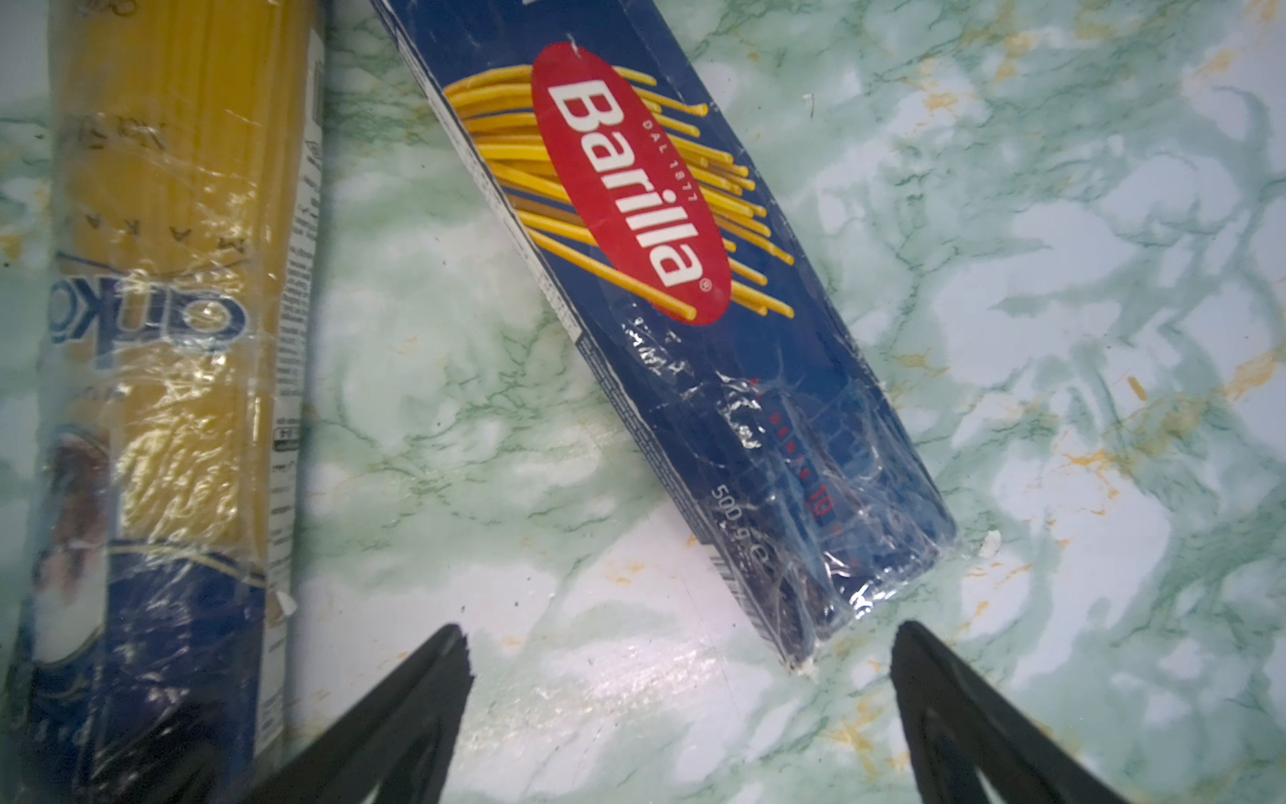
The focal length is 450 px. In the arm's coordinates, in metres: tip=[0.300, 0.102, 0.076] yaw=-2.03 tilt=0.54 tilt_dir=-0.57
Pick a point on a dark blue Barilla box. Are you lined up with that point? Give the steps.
Dark blue Barilla box: pixel (647, 230)
Going straight down, the gripper lands at: (662, 555)
Error right in the image: about -0.006 m
Error up in the image: about 0.092 m
Image right, in the arm's axes = (cos(yaw), sin(yaw)) = (cos(-2.03), sin(-2.03)) = (-0.443, -0.896)
Image up, in the arm's axes = (-sin(yaw), cos(yaw)) = (0.896, -0.443)
Move = error right * image right + error up * image up = -0.006 * (-0.443, -0.896) + 0.092 * (0.896, -0.443) = (0.085, -0.035) m
Target = tip + move = (0.300, 0.102) + (0.085, -0.035) = (0.385, 0.067) m
Distance to move = sqrt(0.085^2 + (-0.035)^2) = 0.092 m
Lined up (within 0.02 m)? 0.092 >= 0.02, so no
